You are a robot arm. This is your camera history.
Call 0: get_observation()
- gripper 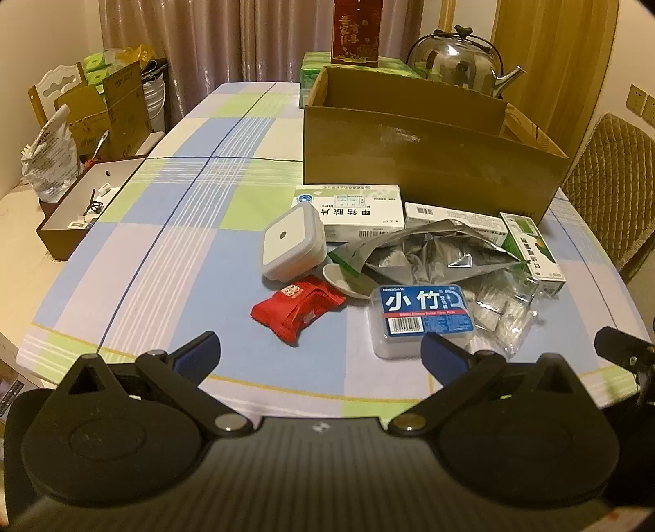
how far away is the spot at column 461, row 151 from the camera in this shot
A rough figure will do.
around 294 mm

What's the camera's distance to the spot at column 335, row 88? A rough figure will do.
around 440 mm

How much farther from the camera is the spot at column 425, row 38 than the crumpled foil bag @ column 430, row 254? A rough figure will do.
around 320 mm

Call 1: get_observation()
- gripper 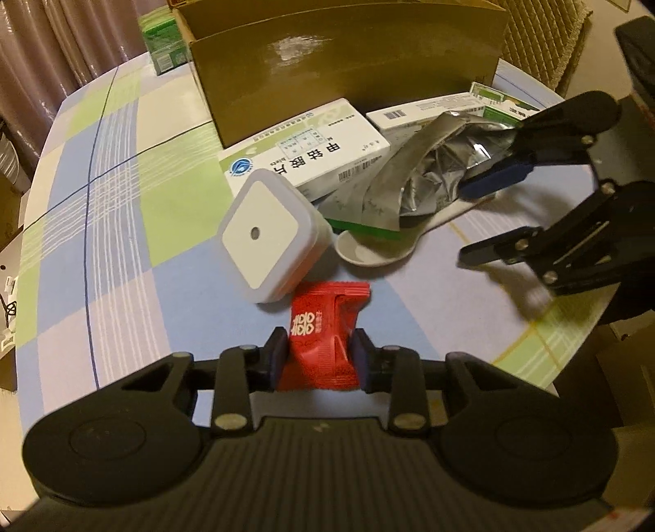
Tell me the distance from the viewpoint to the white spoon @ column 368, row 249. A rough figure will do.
around 191 mm

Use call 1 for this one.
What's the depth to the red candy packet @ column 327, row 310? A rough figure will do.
around 151 mm

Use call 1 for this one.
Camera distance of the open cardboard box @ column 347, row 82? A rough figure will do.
around 226 mm

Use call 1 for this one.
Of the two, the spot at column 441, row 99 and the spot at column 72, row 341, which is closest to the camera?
the spot at column 72, row 341

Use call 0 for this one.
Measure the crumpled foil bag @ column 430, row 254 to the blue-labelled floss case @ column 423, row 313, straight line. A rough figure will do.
around 63 mm

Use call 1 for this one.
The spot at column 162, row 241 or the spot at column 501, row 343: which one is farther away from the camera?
the spot at column 162, row 241

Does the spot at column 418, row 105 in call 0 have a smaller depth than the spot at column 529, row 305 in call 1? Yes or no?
no

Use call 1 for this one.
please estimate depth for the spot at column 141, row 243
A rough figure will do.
around 219 mm

